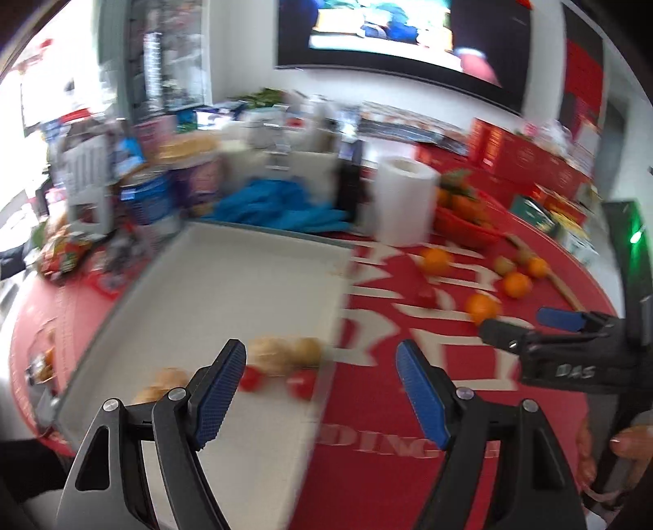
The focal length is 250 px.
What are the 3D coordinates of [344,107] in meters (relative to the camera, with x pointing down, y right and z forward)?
(-1.195, 0.170, 1.449)

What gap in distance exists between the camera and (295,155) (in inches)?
10.96

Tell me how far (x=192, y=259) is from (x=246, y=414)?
0.194 meters

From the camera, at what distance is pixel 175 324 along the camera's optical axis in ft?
0.693

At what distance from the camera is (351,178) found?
291mm

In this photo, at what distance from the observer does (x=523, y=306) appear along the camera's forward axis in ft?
0.802

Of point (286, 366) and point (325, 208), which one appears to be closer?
point (286, 366)

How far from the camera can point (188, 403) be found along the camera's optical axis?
6.6cm

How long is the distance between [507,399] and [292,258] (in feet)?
0.895

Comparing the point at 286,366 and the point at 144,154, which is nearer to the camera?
the point at 286,366

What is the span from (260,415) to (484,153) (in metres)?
1.693

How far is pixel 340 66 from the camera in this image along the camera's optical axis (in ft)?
4.143

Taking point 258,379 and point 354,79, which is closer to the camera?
point 258,379

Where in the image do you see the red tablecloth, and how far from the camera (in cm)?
(387, 449), 14.8 cm

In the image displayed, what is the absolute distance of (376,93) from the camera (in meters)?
1.412

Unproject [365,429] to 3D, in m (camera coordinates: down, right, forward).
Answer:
(0.112, 0.034, 0.159)

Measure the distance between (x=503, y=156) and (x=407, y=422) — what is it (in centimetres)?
152.3

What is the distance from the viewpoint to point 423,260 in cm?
26.9
